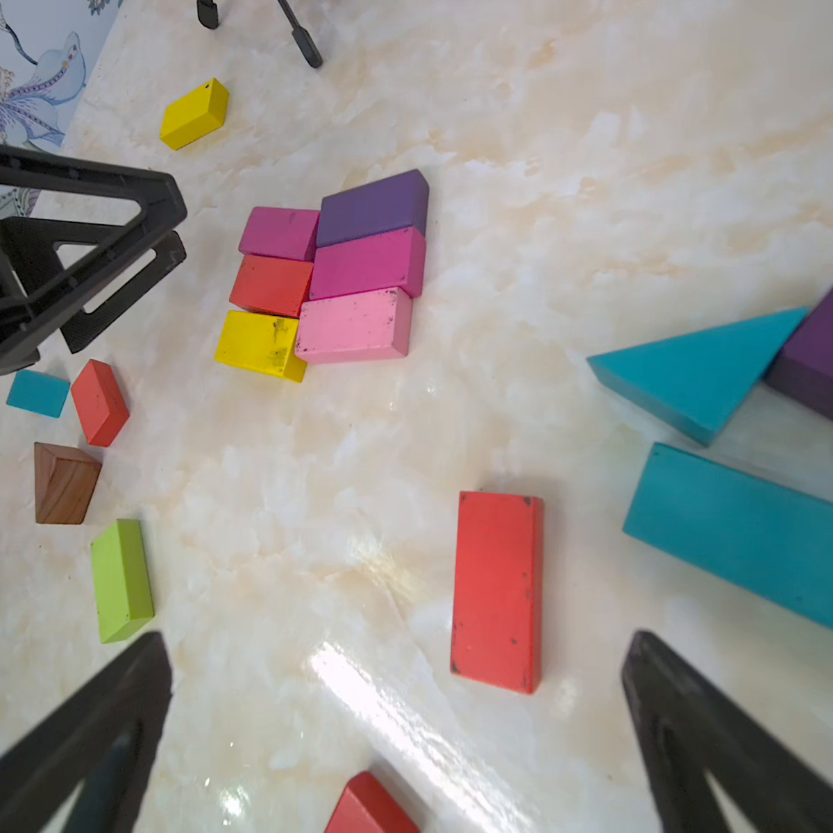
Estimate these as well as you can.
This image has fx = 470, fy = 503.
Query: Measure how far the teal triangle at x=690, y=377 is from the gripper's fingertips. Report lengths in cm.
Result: About 11.2 centimetres straight-line.
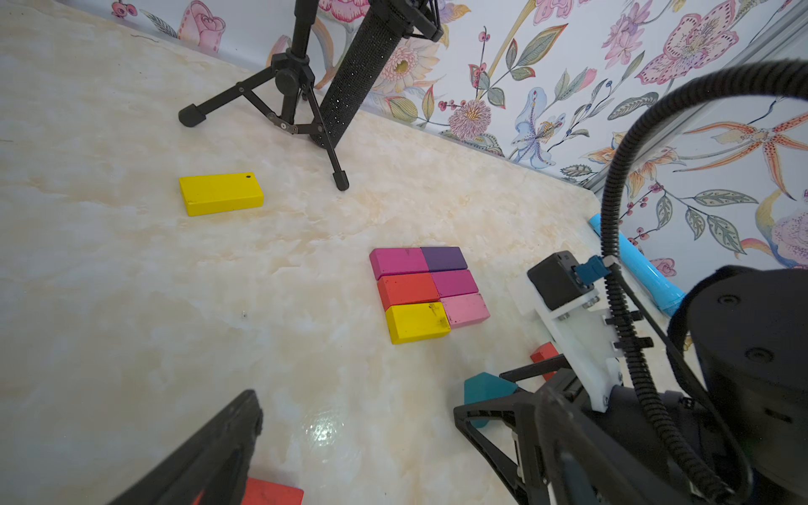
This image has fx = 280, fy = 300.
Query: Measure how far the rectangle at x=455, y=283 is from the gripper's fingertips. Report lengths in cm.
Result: About 23.3 centimetres straight-line.
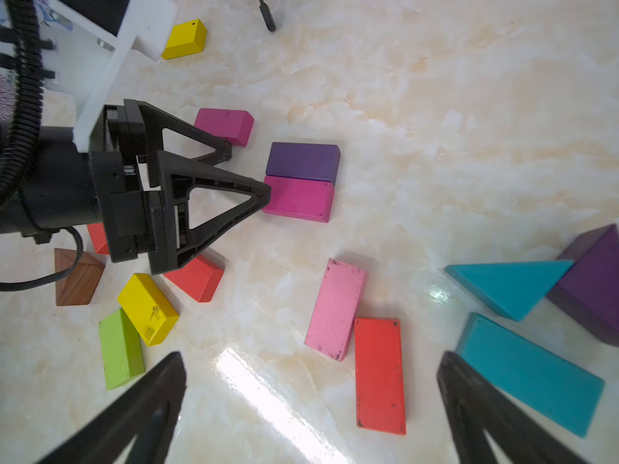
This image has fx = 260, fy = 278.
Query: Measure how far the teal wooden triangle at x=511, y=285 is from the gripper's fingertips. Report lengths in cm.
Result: About 11.9 centimetres straight-line.
